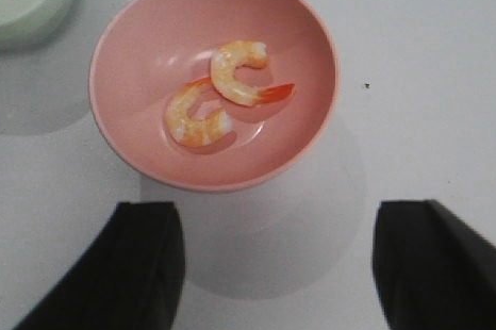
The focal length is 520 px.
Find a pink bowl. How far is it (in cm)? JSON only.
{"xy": [154, 48], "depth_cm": 31.7}
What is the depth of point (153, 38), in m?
0.31
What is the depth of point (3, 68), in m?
0.35
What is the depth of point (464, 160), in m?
0.33
